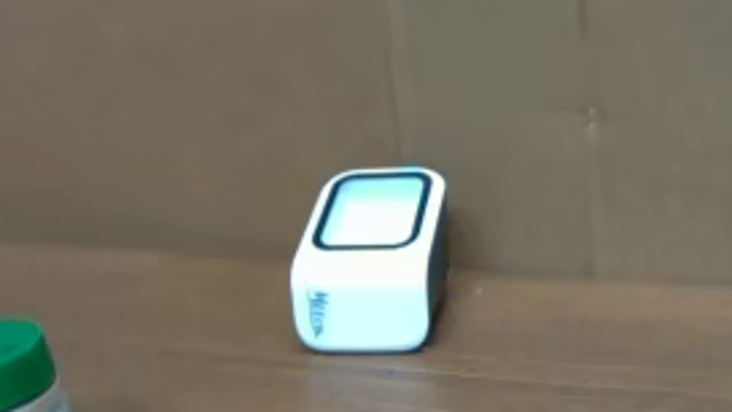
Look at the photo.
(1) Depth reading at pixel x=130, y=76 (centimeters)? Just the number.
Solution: 79.9
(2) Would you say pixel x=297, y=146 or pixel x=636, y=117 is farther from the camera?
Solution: pixel x=297, y=146
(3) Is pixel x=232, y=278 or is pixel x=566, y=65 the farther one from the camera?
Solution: pixel x=232, y=278
